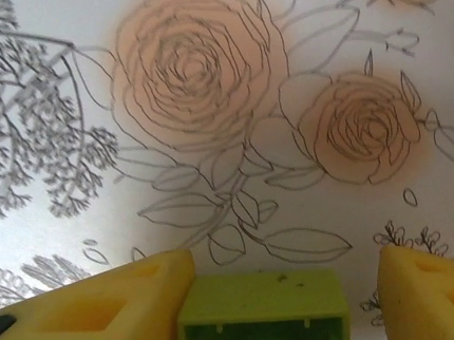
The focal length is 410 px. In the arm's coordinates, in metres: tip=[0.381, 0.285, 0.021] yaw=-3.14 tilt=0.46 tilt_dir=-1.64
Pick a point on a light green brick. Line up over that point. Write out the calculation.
Light green brick: pixel (265, 314)
Spot straight below the gripper: (288, 267)
Gap right in the picture ≈ -0.005 m
Gap up in the picture ≈ -0.001 m
Picture right, in the arm's axes = (cos(yaw), sin(yaw)) = (cos(-3.14), sin(-3.14)) = (-1.000, -0.002)
Picture up, in the arm's axes = (-sin(yaw), cos(yaw)) = (0.002, -1.000)
Move = gap right · picture right + gap up · picture up = -0.005 · (-1.000, -0.002) + (-0.001) · (0.002, -1.000) = (0.005, 0.001) m
Goal = tip + move = (0.381, 0.285) + (0.005, 0.001) = (0.386, 0.286) m
Distance to move = √(0.005² + 0.001²) = 0.005 m
Lined up already (within 0.02 m)? 0.005 < 0.02, so yes
